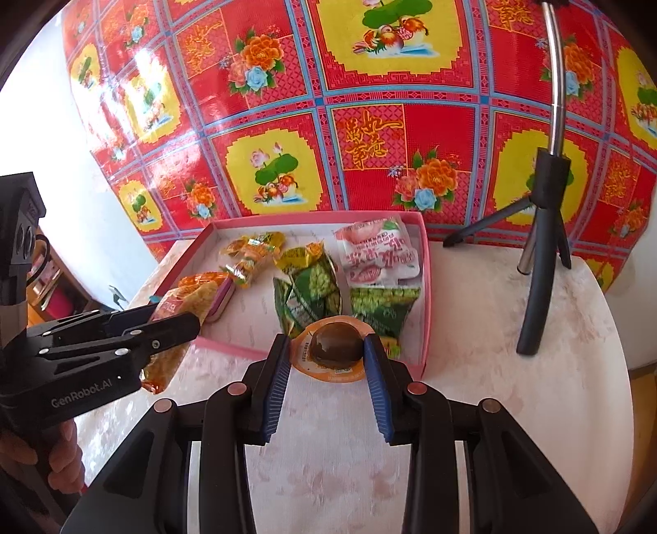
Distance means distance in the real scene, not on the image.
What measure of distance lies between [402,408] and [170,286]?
0.289 metres

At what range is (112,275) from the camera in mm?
667

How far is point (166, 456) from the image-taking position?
0.144 feet

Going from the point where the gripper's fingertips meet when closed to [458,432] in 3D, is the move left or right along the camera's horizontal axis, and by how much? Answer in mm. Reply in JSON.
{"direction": "right", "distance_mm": 40}

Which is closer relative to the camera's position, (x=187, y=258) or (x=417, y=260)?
(x=417, y=260)

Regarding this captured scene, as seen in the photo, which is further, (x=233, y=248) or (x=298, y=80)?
(x=233, y=248)

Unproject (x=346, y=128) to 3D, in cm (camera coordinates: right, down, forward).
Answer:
(1.6, -13.6, 20.5)

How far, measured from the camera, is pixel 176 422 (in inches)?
2.35

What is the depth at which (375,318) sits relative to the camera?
0.169 metres

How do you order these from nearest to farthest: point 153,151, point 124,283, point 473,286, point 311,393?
point 311,393 < point 473,286 < point 153,151 < point 124,283

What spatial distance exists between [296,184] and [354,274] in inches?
4.81

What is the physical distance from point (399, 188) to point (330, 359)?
0.188 metres

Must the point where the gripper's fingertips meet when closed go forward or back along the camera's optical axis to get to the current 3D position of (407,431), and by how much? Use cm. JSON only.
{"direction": "back", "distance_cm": 6.7}

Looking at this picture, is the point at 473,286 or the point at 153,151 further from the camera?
the point at 153,151

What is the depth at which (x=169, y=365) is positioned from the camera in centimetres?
12.8

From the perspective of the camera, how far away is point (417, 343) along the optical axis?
7.10 inches

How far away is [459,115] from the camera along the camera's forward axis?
0.164 meters

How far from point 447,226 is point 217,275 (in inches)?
9.11

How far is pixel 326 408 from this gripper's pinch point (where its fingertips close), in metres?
0.067

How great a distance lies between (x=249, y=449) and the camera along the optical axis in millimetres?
144

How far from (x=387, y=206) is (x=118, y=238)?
63.5cm

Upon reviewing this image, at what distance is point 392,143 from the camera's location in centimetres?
20.5

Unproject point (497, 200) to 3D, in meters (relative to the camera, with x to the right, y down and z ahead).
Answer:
(0.172, -0.076, 0.208)

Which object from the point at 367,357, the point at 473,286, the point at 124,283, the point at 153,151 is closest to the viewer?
the point at 367,357

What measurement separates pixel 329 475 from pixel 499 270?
0.781ft

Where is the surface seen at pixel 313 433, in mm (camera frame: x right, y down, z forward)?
(-11, 109, 149)

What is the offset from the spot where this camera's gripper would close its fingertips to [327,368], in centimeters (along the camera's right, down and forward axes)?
(-0.2, 1.0, -1.0)
